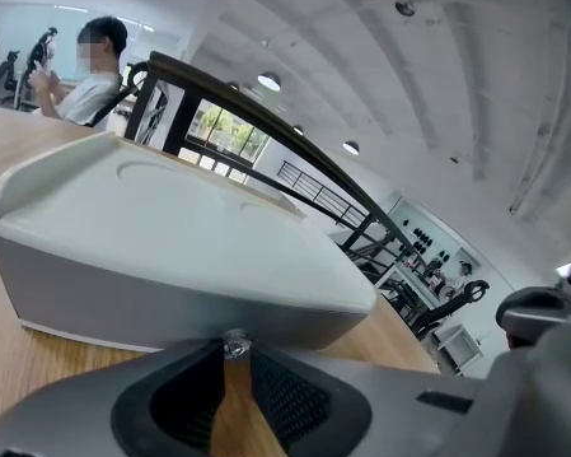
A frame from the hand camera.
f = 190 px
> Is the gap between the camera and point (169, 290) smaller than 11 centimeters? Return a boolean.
True
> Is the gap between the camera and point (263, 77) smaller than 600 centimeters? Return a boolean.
True
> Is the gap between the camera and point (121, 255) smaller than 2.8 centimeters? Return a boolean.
False
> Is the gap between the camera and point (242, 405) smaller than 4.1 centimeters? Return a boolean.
False
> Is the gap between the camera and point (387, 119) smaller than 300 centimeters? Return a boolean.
False
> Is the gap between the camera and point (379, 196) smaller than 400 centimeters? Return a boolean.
False
